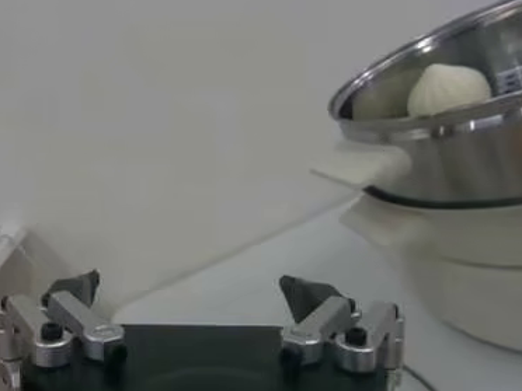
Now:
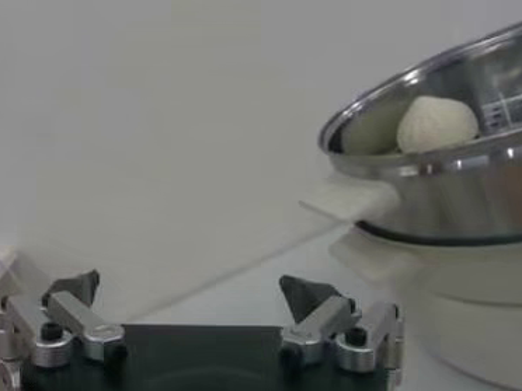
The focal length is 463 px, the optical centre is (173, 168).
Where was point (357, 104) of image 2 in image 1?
[368, 73]
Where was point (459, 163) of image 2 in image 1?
[472, 124]
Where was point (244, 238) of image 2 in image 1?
[252, 213]
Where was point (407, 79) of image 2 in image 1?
[420, 47]
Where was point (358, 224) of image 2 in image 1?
[368, 191]
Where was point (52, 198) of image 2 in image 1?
[60, 174]
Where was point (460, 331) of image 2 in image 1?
[471, 296]
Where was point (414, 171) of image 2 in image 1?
[426, 134]
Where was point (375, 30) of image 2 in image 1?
[384, 0]
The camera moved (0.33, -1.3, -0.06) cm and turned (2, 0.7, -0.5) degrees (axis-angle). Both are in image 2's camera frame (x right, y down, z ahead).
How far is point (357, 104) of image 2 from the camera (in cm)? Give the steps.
Match in image 1: (368, 73)
Lens distortion: small
With the camera's turn undone = (368, 73) rotated by (-2, -0.7, 0.5) degrees = (361, 92)
Disparity in y = 92 - 104 = -12 px
Pixels from centre = 92 - 168 = -76 px
Depth = (focal length * move down - pixels from centre * move ahead) / disparity = (463 * (-1.3) - (-76) * (-0.06)) / (-12) = (-601.9 - 4.56) / (-12) = -606.46 / (-12) = 50.5 cm
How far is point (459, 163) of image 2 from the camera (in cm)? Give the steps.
Match in image 1: (472, 124)
Lens distortion: small
With the camera's turn undone = (472, 124) rotated by (-2, -0.7, 0.5) degrees = (464, 143)
Disparity in y = 143 - 163 = -20 px
Pixels from centre = 143 - 168 = -25 px
Depth = (focal length * move down - pixels from centre * move ahead) / disparity = (463 * (-1.3) - (-25) * (-0.06)) / (-20) = (-601.9 - 1.5) / (-20) = -603.4 / (-20) = 30.2 cm
